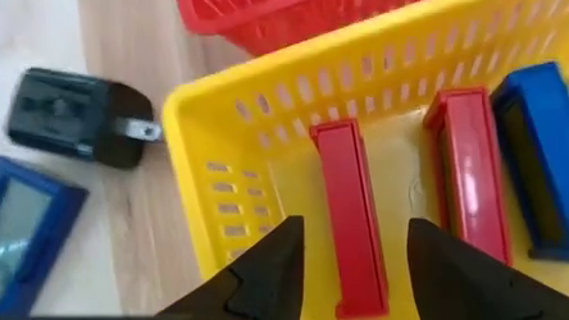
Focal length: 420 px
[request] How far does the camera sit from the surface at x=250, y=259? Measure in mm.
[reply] around 80 mm
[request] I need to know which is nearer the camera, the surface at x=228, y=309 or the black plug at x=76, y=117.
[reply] the surface at x=228, y=309
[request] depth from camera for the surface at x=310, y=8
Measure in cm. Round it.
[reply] around 13 cm
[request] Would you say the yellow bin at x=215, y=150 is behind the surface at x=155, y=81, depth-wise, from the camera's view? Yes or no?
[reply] no
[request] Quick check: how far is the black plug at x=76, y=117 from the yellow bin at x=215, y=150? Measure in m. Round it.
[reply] around 0.06 m
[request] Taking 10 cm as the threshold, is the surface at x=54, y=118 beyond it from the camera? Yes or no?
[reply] yes
